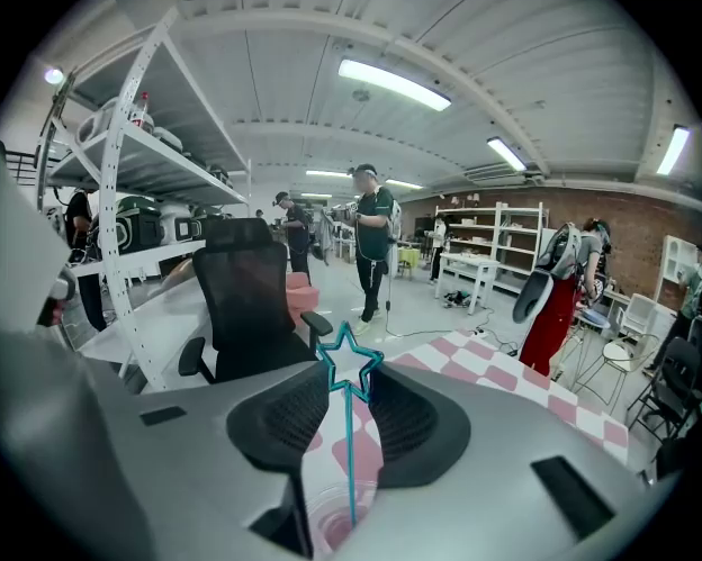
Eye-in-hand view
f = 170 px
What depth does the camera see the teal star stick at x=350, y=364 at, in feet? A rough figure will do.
~5 feet

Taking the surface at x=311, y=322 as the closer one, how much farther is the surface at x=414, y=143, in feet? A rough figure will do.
~7 feet

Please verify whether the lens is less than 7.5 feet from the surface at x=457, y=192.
No

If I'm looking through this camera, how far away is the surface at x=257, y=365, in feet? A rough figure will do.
~2 feet

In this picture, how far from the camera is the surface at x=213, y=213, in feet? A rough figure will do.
~4 feet

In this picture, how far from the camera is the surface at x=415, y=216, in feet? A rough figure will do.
~18 feet

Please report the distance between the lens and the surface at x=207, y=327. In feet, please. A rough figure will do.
~6 feet

